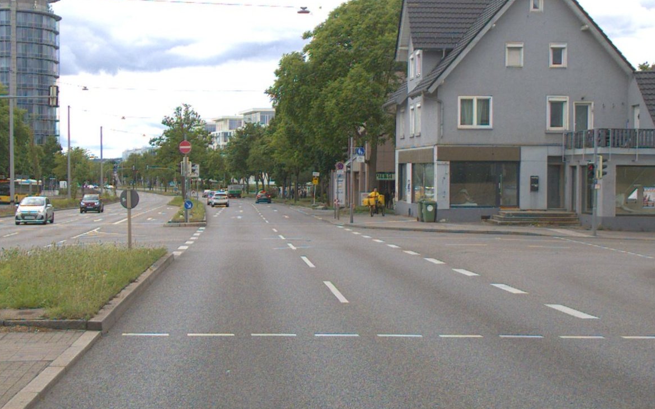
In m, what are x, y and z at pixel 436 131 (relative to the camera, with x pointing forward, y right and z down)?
(44.48, 5.32, -3.40)

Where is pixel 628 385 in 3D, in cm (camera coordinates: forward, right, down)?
(770, 249, 144)

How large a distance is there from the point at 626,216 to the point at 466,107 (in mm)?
8979

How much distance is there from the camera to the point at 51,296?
10614 millimetres

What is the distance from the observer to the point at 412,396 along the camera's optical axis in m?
6.97

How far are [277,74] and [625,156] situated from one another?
29.1 meters

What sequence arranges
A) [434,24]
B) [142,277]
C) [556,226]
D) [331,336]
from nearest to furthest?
[331,336], [142,277], [556,226], [434,24]

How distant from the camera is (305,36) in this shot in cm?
6501

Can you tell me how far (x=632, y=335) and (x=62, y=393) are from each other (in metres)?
6.49

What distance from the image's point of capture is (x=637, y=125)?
44.8 meters

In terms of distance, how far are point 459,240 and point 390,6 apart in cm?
3359

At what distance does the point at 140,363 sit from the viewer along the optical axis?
8043 millimetres

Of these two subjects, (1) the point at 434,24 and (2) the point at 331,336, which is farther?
(1) the point at 434,24

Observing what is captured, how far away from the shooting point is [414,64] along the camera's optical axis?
4965cm

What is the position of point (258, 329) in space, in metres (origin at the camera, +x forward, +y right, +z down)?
(10.35, -0.80, 1.37)

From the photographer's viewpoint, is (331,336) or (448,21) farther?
(448,21)

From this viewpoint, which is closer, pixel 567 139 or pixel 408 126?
pixel 567 139

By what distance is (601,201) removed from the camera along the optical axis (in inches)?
1614

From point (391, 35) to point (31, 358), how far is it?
5320cm

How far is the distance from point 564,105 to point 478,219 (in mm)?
6790

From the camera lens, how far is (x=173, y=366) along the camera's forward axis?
7.91m

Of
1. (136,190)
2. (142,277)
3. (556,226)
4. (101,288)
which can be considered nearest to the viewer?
(101,288)

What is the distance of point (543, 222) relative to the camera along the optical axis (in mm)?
42968
